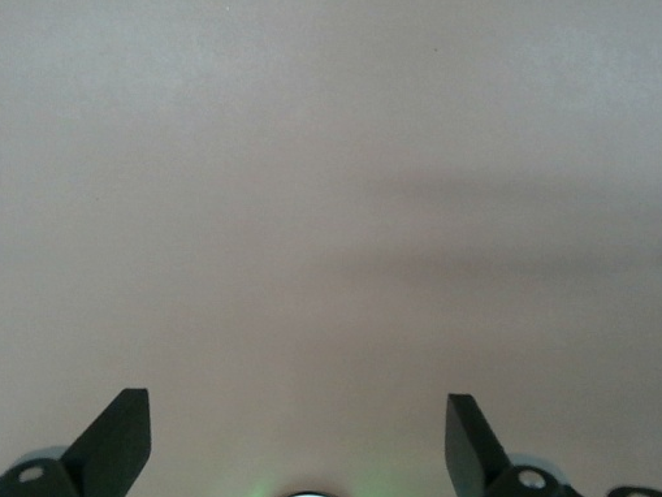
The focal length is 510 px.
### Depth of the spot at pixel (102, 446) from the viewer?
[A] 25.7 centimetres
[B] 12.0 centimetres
B

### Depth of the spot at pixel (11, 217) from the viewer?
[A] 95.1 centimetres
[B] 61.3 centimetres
B

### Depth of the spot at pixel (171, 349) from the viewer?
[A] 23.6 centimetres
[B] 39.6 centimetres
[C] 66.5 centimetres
C

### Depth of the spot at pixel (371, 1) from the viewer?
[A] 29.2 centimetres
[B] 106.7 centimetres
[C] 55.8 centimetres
C

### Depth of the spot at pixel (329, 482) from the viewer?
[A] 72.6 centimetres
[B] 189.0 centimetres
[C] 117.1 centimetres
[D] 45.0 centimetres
A

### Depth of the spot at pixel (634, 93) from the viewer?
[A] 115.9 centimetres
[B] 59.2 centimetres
B

